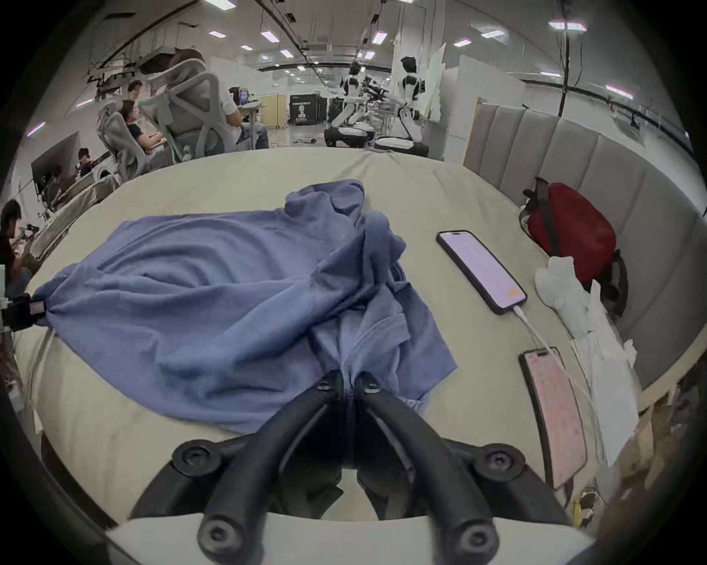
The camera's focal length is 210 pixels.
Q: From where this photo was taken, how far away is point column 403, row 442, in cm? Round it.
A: Looking through the camera, point column 403, row 442 is about 5 centimetres away.
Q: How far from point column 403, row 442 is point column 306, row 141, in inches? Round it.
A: The Euclidean distance from point column 306, row 141 to point column 403, row 442 measures 173 inches.
